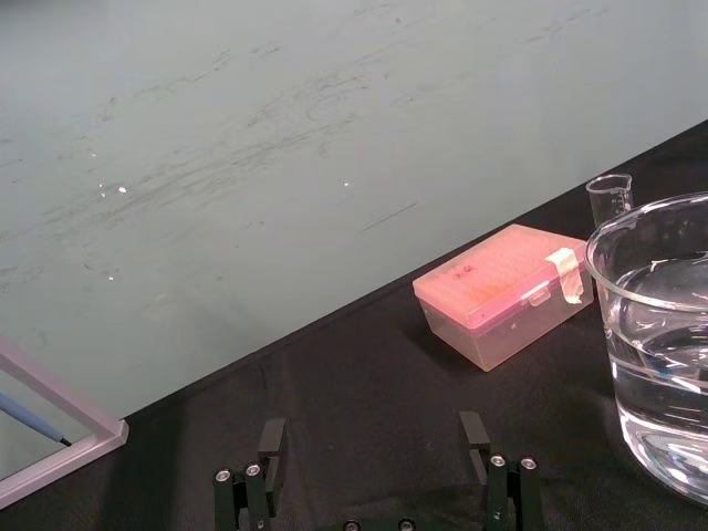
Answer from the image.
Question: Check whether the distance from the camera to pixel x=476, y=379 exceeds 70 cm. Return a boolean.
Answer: False

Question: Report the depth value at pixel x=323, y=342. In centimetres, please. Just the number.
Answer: 40.6

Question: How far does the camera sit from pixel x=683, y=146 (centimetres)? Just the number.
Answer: 49.4

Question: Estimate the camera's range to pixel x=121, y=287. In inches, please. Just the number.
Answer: 24.2

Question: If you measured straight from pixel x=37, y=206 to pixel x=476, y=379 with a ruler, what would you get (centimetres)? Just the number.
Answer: 55.3

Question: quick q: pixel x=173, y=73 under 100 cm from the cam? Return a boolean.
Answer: True

